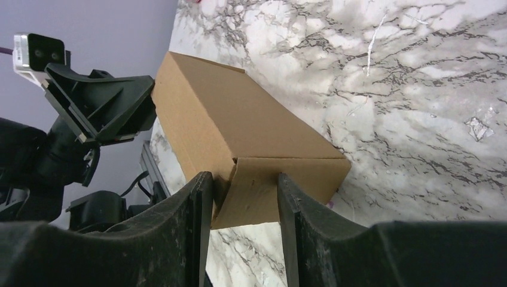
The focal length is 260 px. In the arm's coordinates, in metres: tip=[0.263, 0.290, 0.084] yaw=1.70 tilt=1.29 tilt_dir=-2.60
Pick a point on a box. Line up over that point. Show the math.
Box: at (238, 137)
Spot straight below the gripper: (331, 181)
Offset right in the image ≈ 0.000 m
Offset up in the image ≈ 0.022 m
Image right, in the arm's axes = (cos(yaw), sin(yaw)) = (cos(1.70), sin(1.70)) = (-0.129, 0.992)
Image up, in the arm's axes = (-sin(yaw), cos(yaw)) = (-0.992, -0.129)
Move = offset right * image right + offset up * image up = 0.000 * (-0.129, 0.992) + 0.022 * (-0.992, -0.129) = (-0.022, -0.003) m
Goal = tip + move = (0.263, 0.290) + (-0.022, -0.003) = (0.241, 0.287) m
Length of the move = sqrt((-0.022)^2 + (-0.003)^2) = 0.022 m
Lined up already (within 0.02 m)? 0.022 >= 0.02, so no
